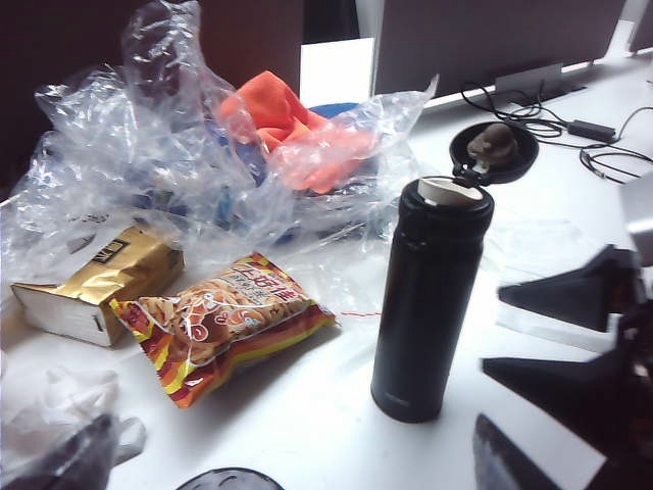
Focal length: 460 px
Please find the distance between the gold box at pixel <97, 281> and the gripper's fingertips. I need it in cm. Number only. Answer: 40.4
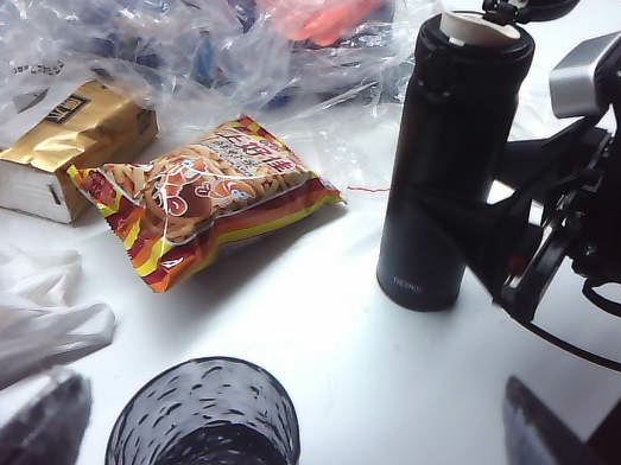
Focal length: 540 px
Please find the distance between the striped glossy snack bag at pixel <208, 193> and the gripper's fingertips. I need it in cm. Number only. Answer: 29.7
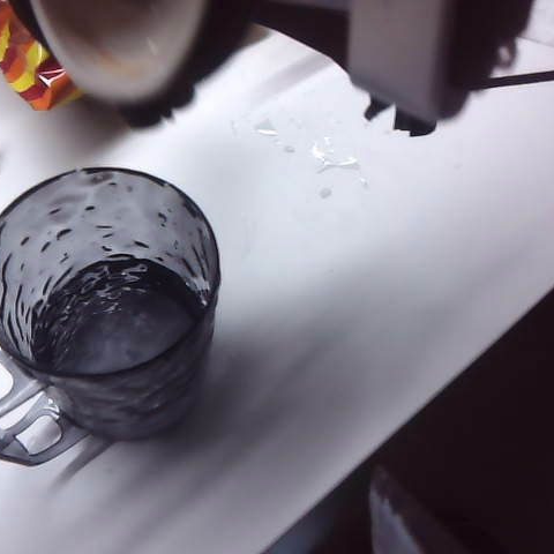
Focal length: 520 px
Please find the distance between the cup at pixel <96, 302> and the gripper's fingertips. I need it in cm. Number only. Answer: 15.6
